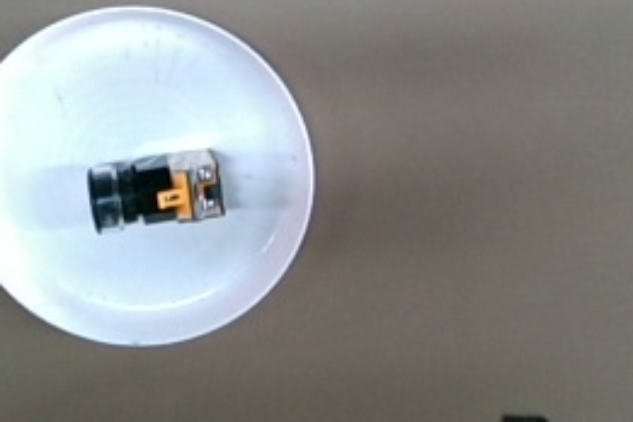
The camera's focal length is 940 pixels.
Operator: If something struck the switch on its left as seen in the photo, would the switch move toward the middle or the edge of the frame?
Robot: The middle.
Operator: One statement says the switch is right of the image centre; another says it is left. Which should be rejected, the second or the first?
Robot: The first.
